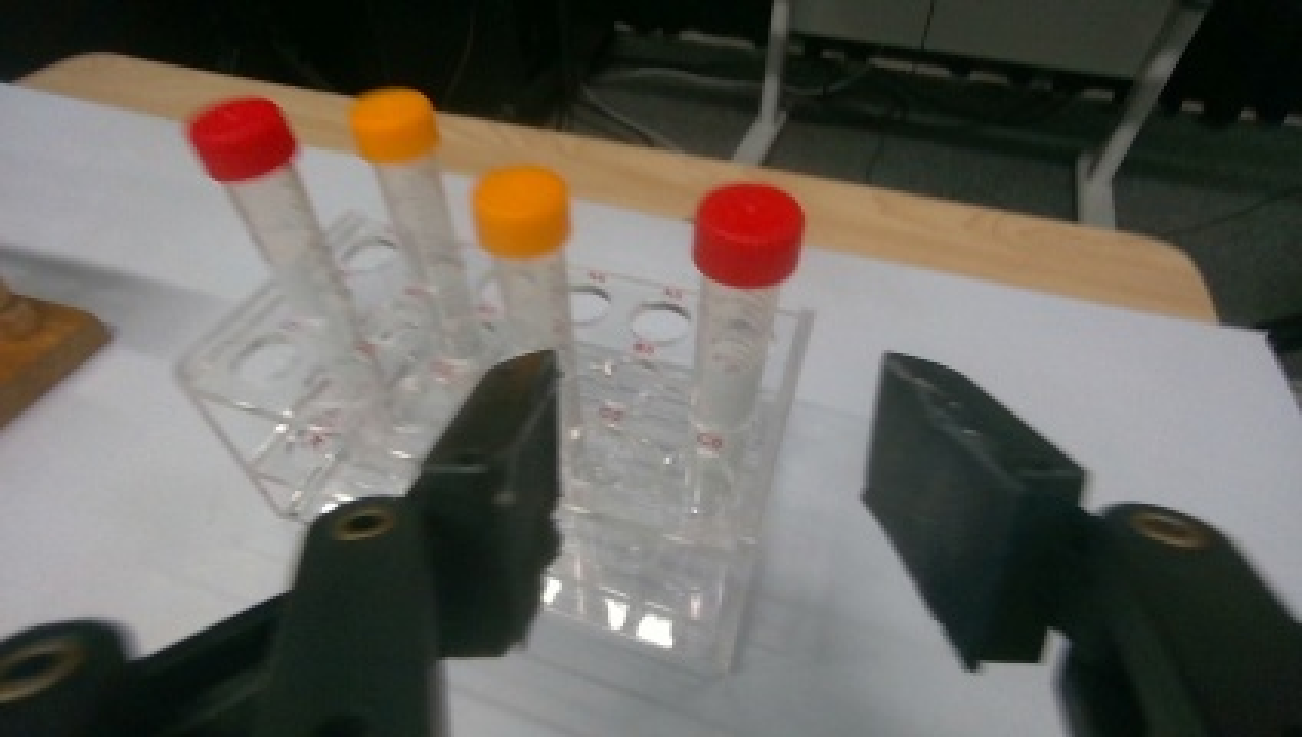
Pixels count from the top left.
the red cap seen at (241, 136) width (real): 1.9 centimetres
